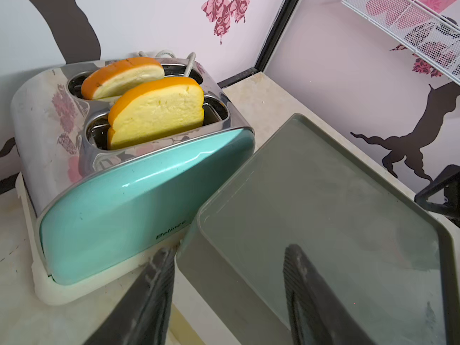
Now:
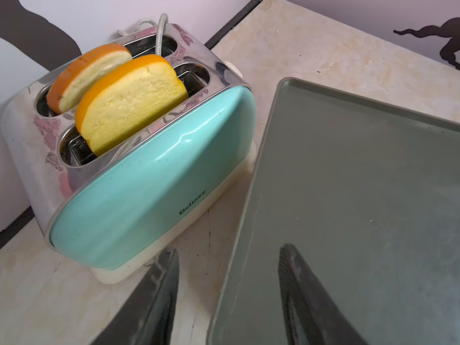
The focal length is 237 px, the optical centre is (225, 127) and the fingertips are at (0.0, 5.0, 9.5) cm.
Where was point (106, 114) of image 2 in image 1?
[140, 113]
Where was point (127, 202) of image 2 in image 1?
[135, 200]
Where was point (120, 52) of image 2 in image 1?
[158, 67]
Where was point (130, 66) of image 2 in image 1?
[174, 81]
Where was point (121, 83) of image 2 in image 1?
[164, 91]
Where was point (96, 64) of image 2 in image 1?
[139, 69]
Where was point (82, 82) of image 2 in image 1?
[122, 80]
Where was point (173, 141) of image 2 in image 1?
[192, 155]
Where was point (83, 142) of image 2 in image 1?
[101, 133]
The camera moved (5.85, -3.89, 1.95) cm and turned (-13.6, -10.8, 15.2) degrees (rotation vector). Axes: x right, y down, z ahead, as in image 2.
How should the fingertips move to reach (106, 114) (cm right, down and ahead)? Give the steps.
Same point in image 1: (140, 113)
Lens distortion: small
With the camera's turn undone = (140, 113) rotated by (13.6, 10.8, -15.2) degrees = (178, 74)
Disparity in x = 178 - 106 = 72 px
Pixels from centre = 178 - 225 = -47 px
Depth = (focal length × move right - pixels from centre × move ahead) / disparity = (237 × 5.85 - (-47) × 1.95) / 72 = (1386.45 - (-91.65)) / 72 = 1478.1 / 72 = 20.5 cm
Right of the camera = (x - centre x) × depth / focal length = (106 - 225) × 20.5 / 237 = -10.3 cm
Down from the camera = (y - centre y) × depth / focal length = (114 - 127) × 20.5 / 237 = -1.1 cm
From the fingertips = (right, down, depth) - fingertips = (-10.3, -1.1, 20.5) - (0.0, 5.0, 9.5) = (-10.3, -6.1, 11.0) cm
Would closing now pinch that exact spot? no
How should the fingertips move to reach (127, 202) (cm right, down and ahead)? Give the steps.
Same point in image 1: (135, 200)
Lens distortion: small
With the camera's turn undone = (135, 200) rotated by (13.6, 10.8, -15.2) degrees = (199, 153)
Disparity in x = 199 - 127 = 72 px
Pixels from centre = 199 - 225 = -26 px
Depth = (focal length × move right - pixels from centre × move ahead) / disparity = (237 × 5.85 - (-26) × 1.95) / 72 = (1386.45 - (-50.7)) / 72 = 1437.15 / 72 = 20.0 cm
Right of the camera ≈ -8.3 cm
Down from the camera ≈ 5.9 cm
From the fingertips = (right, down, depth) - fingertips = (-8.3, 5.9, 20.0) - (0.0, 5.0, 9.5) = (-8.3, 0.9, 10.5) cm
Would closing now pinch that exact spot? no
